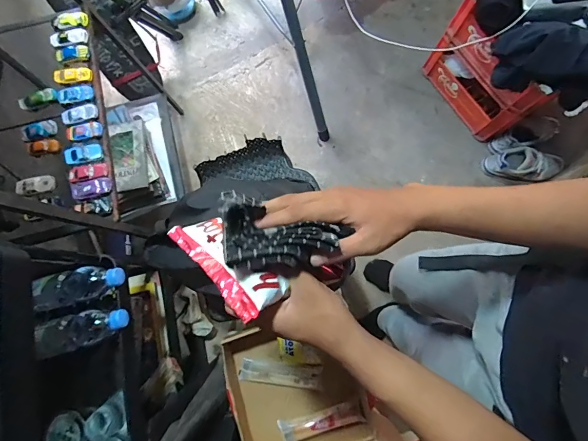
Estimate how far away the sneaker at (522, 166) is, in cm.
134.8
